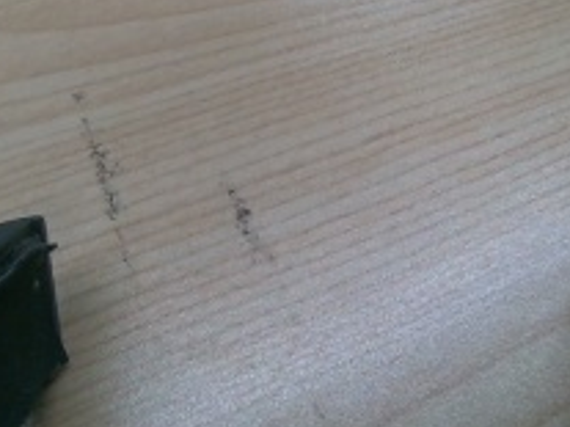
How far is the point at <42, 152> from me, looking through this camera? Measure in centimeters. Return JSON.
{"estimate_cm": 11.3}
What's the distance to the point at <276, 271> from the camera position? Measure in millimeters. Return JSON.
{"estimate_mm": 102}
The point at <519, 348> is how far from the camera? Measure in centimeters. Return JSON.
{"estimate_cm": 9.6}
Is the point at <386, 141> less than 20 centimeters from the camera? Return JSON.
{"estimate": true}
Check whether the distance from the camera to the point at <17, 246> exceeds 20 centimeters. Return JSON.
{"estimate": false}
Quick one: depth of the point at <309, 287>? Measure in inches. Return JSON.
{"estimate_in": 4.0}
